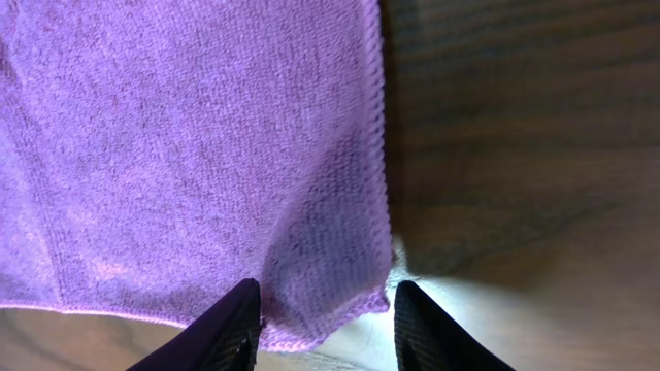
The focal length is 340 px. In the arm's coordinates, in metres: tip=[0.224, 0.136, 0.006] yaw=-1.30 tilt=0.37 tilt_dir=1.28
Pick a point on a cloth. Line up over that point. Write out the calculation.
Cloth: pixel (191, 108)
Going straight down, the gripper lands at: (330, 299)
Offset right in the image ≈ -0.052 m
Offset up in the image ≈ 0.054 m
Image right, in the arm's axes = (cos(yaw), sin(yaw)) = (cos(-1.30), sin(-1.30)) = (0.267, -0.964)
Image up, in the arm's axes = (-sin(yaw), cos(yaw)) = (0.964, 0.267)
Move = offset right × image right + offset up × image up = -0.052 × (0.267, -0.964) + 0.054 × (0.964, 0.267) = (0.038, 0.065) m
New position = tip + move = (0.224, 0.136) + (0.038, 0.065) = (0.262, 0.201) m
Distance to move = √(0.038² + 0.065²) = 0.075 m
Lined up before the move (within 0.02 m)? 0.075 ≥ 0.02, so no
